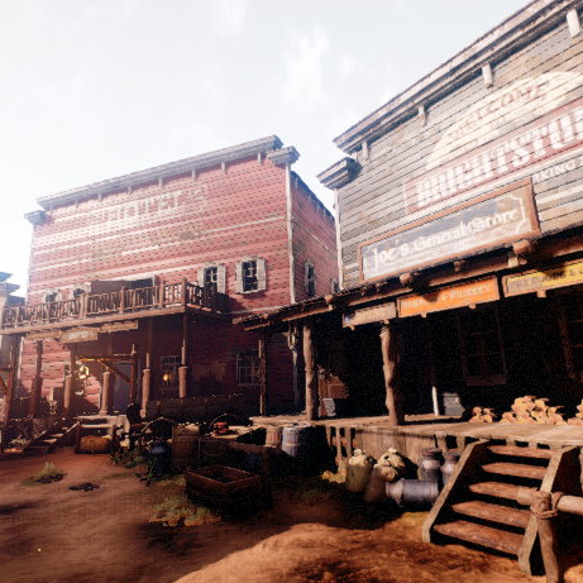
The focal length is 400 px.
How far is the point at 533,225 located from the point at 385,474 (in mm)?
4450

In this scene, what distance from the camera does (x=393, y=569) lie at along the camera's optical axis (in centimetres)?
417

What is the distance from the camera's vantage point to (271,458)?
663 centimetres

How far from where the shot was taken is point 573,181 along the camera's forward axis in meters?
7.00

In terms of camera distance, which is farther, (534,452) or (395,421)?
(395,421)

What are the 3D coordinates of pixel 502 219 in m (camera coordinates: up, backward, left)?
(1.11, -6.01, -3.26)

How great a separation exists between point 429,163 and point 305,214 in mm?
10443

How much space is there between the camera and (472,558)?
425 centimetres

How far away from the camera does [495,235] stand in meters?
6.08

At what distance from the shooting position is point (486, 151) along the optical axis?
332 inches

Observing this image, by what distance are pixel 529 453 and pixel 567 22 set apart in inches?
310

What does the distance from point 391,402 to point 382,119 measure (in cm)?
744

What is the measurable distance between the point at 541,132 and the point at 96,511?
10634 millimetres

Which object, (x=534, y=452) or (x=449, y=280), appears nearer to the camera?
(x=534, y=452)

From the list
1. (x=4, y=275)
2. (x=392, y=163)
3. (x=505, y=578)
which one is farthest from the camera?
(x=4, y=275)

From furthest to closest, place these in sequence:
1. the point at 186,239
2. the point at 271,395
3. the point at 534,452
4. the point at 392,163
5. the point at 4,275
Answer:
the point at 4,275 → the point at 186,239 → the point at 271,395 → the point at 392,163 → the point at 534,452

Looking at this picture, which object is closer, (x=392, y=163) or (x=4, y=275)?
(x=392, y=163)

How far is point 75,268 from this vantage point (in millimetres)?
22492

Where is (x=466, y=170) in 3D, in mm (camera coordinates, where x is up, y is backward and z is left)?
(2711, -8772, -3915)

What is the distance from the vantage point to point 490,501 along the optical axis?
5.51 meters

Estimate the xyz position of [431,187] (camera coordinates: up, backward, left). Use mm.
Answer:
(2487, -9475, -3387)

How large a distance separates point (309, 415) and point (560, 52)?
29.7 feet

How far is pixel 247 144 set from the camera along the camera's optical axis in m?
19.1
